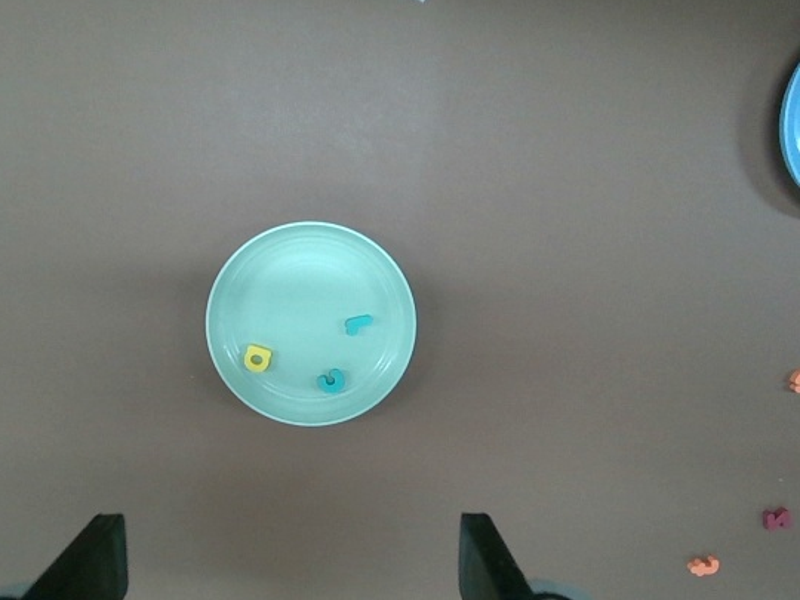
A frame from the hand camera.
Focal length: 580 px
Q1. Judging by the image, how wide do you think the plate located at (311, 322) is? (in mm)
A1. ~196 mm

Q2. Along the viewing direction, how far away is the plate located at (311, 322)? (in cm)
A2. ~55.8 cm

